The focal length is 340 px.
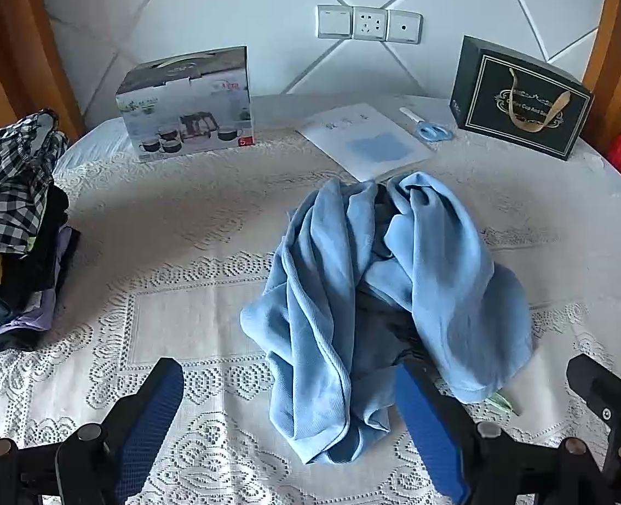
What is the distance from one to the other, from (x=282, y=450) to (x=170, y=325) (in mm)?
169

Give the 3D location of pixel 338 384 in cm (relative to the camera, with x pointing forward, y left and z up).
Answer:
(21.0, -1.9, -8.6)

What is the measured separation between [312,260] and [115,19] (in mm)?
747

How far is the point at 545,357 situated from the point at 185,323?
39.8 cm

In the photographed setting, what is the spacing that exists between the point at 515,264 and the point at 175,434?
43.4 centimetres

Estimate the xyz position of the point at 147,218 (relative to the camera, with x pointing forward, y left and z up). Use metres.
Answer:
(0.415, 0.219, 0.048)

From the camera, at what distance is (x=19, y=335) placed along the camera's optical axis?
262mm

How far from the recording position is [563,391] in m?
0.27

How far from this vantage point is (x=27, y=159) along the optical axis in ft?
0.70

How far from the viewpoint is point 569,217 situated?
449mm

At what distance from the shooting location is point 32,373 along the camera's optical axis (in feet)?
0.88

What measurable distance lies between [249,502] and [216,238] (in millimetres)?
291

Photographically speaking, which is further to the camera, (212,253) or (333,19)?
(333,19)

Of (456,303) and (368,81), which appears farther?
(368,81)

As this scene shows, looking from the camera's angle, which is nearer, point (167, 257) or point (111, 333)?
point (111, 333)

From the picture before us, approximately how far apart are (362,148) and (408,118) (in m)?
0.17

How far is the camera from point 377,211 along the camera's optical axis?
30.4 cm

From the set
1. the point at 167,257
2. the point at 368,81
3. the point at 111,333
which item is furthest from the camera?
the point at 368,81

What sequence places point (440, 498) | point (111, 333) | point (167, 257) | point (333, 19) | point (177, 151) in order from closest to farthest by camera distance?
1. point (440, 498)
2. point (111, 333)
3. point (167, 257)
4. point (177, 151)
5. point (333, 19)

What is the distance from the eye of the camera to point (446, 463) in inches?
2.75

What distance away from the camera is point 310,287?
0.27m

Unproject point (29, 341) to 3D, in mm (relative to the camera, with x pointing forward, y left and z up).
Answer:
(273, 316, -97)

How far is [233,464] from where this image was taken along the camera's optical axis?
238mm
